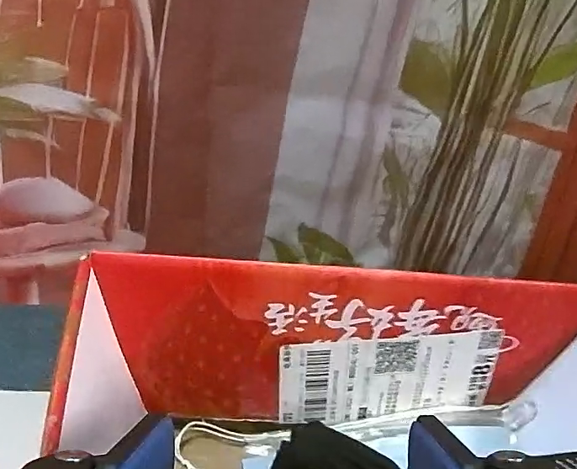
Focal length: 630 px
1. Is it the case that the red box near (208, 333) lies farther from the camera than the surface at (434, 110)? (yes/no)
No.
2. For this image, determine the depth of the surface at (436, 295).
The depth of the surface at (436, 295) is 32.2 cm.
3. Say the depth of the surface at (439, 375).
The surface at (439, 375) is at a depth of 35.3 cm.
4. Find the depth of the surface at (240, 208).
Seen from the camera, the surface at (240, 208) lies at a depth of 58.0 cm.
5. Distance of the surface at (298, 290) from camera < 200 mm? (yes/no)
No.
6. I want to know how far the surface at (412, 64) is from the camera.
Along the camera's viewing axis, the surface at (412, 64) is 52.1 cm out.
